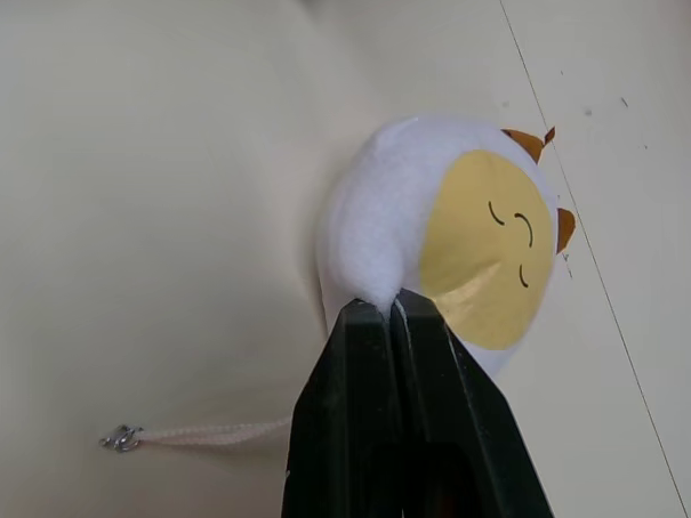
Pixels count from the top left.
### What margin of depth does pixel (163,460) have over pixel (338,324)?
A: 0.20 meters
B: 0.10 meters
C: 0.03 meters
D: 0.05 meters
C: 0.03 meters

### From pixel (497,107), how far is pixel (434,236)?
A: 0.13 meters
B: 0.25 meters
A: 0.13 meters

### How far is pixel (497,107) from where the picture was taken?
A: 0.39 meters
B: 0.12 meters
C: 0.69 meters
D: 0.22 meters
D: 0.22 meters

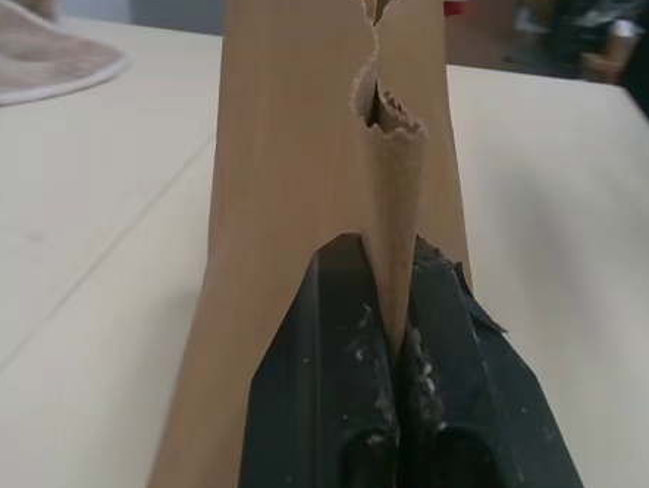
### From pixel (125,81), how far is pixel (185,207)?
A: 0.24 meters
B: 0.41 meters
A: 0.24 meters

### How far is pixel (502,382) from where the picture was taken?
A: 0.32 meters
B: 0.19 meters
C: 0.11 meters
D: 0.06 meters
D: 0.06 meters

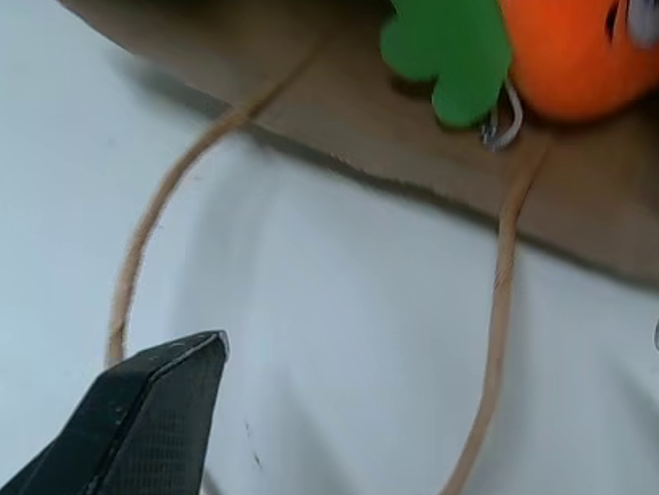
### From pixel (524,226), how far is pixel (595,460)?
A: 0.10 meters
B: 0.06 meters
B: 0.06 meters

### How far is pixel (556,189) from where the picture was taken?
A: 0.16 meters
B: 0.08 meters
A: 0.16 meters

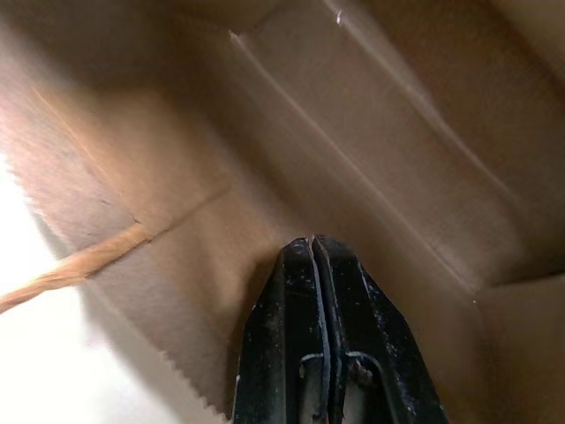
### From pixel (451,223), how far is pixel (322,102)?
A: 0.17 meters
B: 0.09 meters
B: 0.09 meters

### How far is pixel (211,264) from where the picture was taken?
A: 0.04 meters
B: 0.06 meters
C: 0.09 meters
C: 0.09 meters

